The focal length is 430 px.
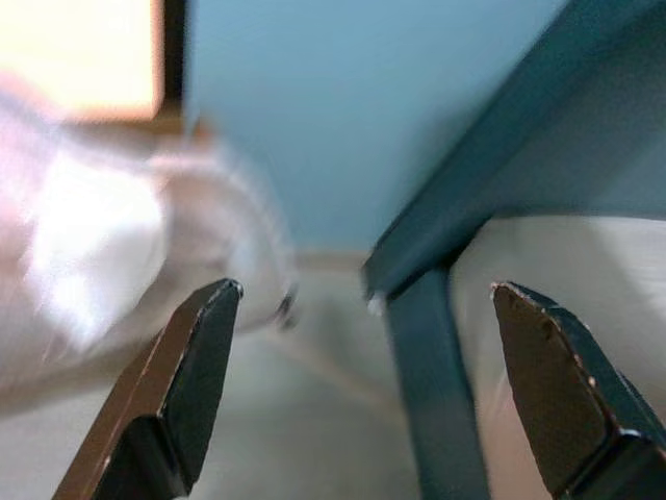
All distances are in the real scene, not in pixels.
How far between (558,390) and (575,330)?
12 mm

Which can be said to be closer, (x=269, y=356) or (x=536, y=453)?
(x=536, y=453)

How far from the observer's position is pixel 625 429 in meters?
0.066

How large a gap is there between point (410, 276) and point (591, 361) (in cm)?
75.5

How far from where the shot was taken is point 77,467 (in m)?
0.062

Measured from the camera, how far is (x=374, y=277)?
2.928ft

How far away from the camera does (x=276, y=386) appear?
0.791 metres

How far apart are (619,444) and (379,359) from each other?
0.824m

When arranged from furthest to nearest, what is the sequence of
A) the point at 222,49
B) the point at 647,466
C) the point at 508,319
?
the point at 222,49 > the point at 508,319 > the point at 647,466

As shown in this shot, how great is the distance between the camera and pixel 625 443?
66 millimetres

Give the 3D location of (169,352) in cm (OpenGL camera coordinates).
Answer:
(-3.0, -1.9, -7.6)

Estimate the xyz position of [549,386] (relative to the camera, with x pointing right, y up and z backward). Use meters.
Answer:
(0.042, -0.027, -0.083)

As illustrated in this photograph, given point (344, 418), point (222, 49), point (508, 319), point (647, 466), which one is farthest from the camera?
point (344, 418)

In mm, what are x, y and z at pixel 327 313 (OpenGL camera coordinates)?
(-19, -133, -884)

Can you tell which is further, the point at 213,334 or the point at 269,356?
the point at 269,356

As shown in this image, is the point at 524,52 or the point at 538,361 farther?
the point at 524,52

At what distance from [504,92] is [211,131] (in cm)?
38.0

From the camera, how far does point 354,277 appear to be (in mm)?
926

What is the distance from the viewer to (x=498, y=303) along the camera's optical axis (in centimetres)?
10.8

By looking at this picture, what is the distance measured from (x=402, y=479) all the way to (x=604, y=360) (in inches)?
32.11

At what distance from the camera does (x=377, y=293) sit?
0.907 meters

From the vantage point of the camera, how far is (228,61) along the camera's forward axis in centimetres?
45.8

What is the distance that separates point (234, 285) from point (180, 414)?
0.132ft
